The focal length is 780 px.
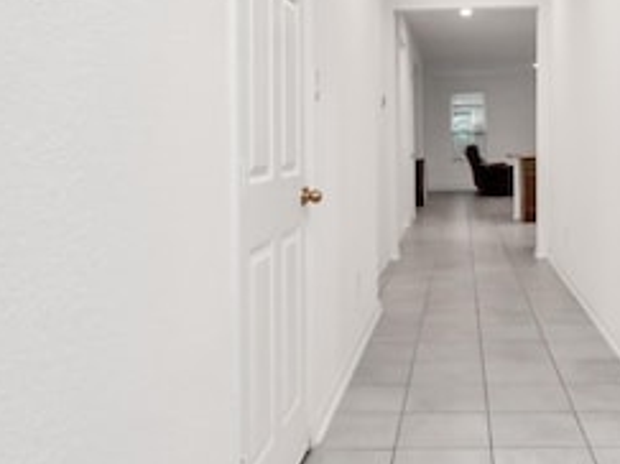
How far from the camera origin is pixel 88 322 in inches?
47.7

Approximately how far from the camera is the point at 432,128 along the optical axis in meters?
15.5

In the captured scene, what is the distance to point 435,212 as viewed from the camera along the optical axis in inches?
445

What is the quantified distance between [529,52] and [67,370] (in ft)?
40.9

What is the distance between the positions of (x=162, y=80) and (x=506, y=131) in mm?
14434

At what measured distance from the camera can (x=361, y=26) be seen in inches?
160

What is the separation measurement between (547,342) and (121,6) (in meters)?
3.44

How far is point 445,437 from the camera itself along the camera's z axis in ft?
9.71

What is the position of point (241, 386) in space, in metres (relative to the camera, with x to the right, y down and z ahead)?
(-0.15, 0.36, 2.00)

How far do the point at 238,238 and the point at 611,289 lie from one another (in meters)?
2.74

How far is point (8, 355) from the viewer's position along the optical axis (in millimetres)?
1006

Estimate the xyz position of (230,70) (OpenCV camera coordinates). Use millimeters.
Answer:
(-178, -388, 1847)

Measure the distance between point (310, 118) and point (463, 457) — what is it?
1298 mm

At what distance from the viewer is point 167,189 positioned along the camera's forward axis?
151 centimetres

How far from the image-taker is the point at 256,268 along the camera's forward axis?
7.11ft

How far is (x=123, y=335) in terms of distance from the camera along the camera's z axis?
1.34 m

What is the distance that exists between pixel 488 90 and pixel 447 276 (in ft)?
32.4

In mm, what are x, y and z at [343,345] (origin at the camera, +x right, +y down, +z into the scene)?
(173, 490, 3608)
